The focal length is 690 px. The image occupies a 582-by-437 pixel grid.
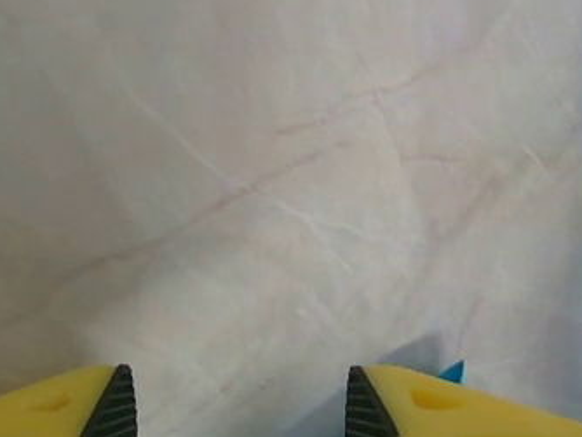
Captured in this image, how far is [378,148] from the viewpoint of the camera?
14.0 cm

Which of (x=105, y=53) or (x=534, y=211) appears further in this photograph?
(x=534, y=211)

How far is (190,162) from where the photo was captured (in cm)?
10.3

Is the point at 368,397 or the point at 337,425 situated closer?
the point at 368,397

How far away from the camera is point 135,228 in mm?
97

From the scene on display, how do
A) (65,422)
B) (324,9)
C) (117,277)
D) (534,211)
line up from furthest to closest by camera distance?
(534,211)
(324,9)
(117,277)
(65,422)

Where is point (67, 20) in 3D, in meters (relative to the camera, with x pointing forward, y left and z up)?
(0.083, 0.028, 0.025)

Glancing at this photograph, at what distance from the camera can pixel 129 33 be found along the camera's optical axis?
0.296ft

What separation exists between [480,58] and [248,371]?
0.313ft

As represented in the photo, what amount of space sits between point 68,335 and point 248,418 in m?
0.043

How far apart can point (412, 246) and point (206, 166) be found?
0.217 ft

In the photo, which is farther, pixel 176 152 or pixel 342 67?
pixel 342 67

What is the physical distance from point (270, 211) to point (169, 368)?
1.21 inches

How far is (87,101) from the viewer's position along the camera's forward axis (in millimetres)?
87

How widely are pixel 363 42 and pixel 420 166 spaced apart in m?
0.035

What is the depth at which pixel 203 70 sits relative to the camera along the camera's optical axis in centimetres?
10.1

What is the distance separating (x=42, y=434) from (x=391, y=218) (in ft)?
0.305

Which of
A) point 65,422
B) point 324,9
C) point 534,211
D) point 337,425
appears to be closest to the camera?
point 65,422

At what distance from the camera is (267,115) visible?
0.114 metres

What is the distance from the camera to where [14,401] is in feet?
0.254

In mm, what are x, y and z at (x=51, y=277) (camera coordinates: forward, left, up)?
(88, 31, -8)

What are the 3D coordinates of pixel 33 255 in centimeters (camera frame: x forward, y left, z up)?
(8.6, 3.3, -0.5)

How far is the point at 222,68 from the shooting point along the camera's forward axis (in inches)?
4.10
